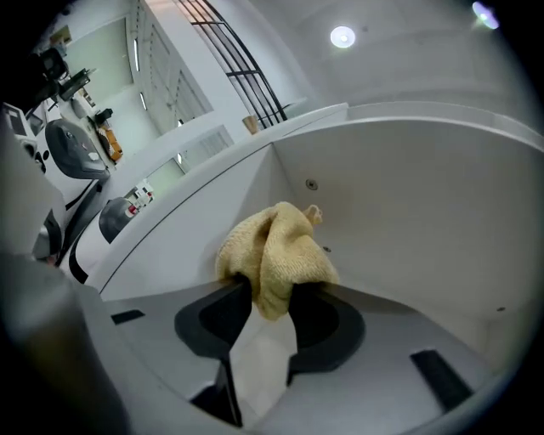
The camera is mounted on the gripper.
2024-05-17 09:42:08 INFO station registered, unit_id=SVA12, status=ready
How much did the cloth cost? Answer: Can't tell from the photo.
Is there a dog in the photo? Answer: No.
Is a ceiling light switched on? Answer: Yes.
Can you tell me whether the point at (334, 182) or the point at (190, 194) is closer to the camera? Answer in a sentence. Answer: Measured from the camera, the closer of the point at (334, 182) and the point at (190, 194) is the point at (190, 194).
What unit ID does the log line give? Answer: The unit ID in the log line is SVA12.
Need depth of the cloth at (275, 256) from the camera. Answer in a sentence. Answer: The distance between the lens and the cloth at (275, 256) is 0.075 m.
